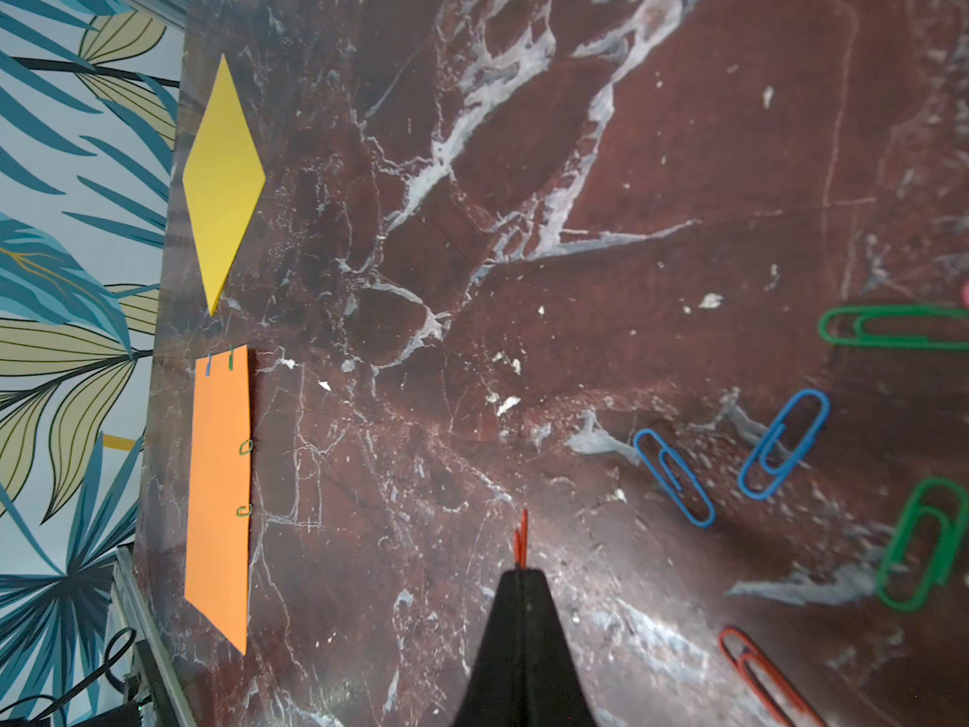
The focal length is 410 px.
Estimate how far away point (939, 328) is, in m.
0.085
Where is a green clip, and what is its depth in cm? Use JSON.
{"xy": [914, 511], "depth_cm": 8.6}
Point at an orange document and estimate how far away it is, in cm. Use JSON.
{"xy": [220, 440], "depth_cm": 34.8}
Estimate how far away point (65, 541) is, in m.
0.561
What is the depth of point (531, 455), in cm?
14.8
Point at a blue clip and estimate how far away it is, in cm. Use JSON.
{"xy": [773, 435], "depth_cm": 10.1}
